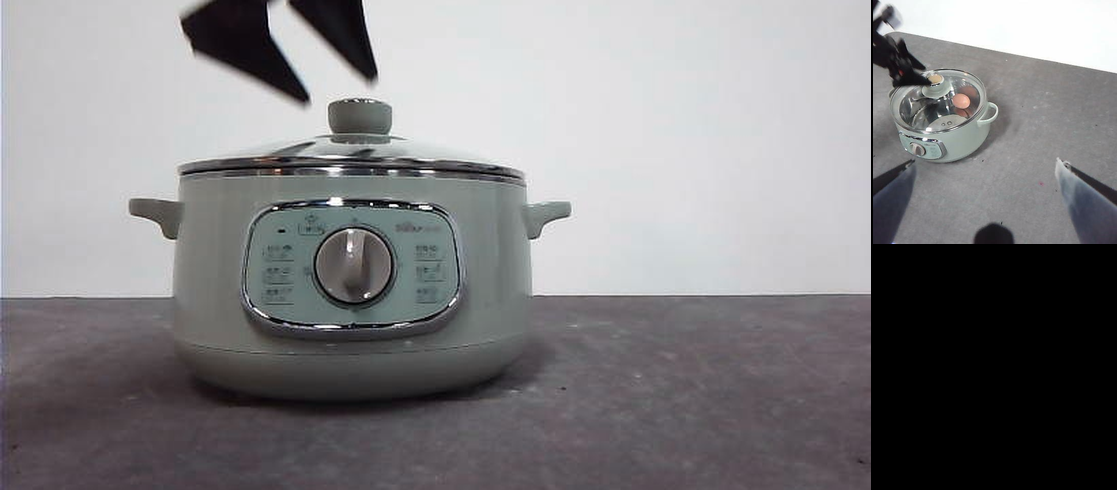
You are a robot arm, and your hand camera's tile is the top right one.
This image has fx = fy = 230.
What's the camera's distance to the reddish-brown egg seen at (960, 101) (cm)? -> 65.7 centimetres
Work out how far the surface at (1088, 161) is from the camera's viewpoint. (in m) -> 0.587 metres
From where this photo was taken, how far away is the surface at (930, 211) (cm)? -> 51.4 centimetres
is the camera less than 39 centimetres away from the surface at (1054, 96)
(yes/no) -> No
